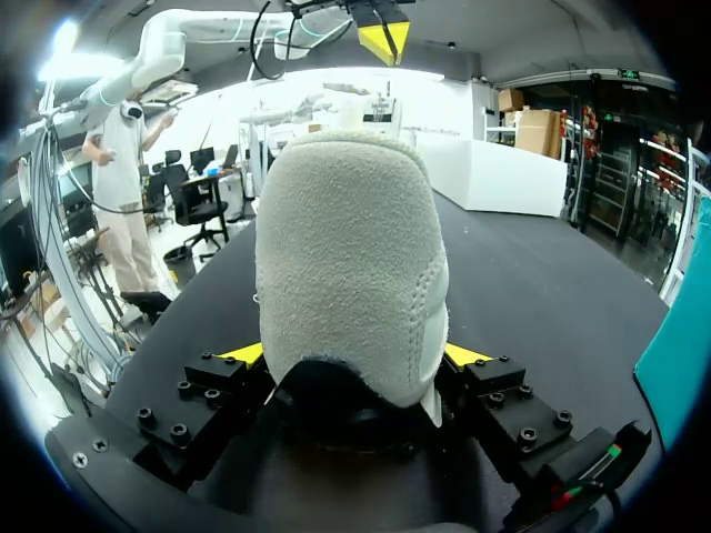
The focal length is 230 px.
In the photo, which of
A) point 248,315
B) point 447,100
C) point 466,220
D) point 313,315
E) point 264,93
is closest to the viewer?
point 313,315

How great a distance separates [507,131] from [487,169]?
452.6 centimetres

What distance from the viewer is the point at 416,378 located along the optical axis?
0.07 meters

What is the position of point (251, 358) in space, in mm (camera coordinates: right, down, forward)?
(-43, 39, 83)

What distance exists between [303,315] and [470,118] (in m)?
5.41

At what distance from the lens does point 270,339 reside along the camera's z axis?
6.9 centimetres

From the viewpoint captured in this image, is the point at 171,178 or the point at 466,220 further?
the point at 171,178

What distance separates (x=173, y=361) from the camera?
120mm

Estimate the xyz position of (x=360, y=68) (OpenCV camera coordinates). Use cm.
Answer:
(6.3, -375.5, 341.4)

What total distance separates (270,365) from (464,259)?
0.24m

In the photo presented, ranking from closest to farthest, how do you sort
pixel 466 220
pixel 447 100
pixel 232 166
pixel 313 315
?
pixel 313 315 → pixel 466 220 → pixel 232 166 → pixel 447 100

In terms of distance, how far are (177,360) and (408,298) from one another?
0.17m

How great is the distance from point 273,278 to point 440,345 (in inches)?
2.33

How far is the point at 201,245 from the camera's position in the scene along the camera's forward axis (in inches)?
82.89

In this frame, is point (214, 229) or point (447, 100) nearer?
point (214, 229)

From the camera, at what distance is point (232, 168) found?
1887mm

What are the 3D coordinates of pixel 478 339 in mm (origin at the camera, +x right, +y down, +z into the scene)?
(85, 54, 144)

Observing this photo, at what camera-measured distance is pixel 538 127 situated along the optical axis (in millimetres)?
2094

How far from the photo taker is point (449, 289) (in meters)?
0.20

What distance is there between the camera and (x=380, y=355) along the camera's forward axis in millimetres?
62

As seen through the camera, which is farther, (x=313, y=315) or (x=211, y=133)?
(x=211, y=133)

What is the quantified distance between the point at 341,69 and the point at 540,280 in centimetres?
496.0

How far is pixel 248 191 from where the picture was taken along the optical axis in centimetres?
198.6
